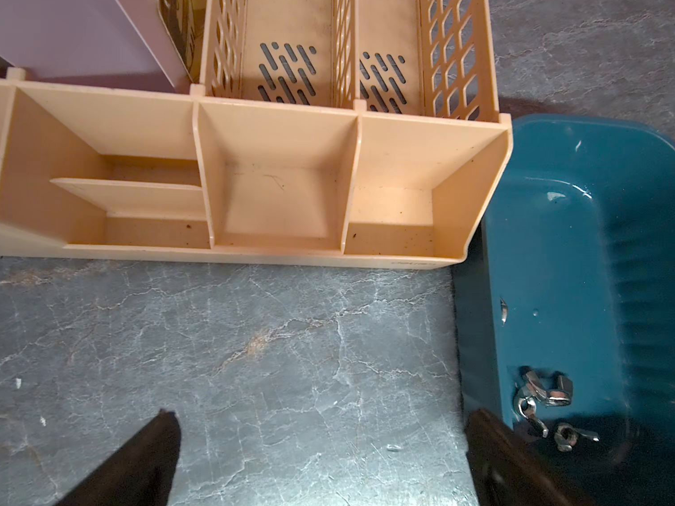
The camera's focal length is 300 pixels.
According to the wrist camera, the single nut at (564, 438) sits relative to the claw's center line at 13.3 centimetres down.
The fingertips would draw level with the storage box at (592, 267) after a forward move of 16.6 centimetres.
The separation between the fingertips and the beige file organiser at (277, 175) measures 15.3 centimetres.
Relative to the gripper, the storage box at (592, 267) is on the right.
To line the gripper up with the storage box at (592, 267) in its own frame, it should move 23.5 centimetres right and 3.9 centimetres down.
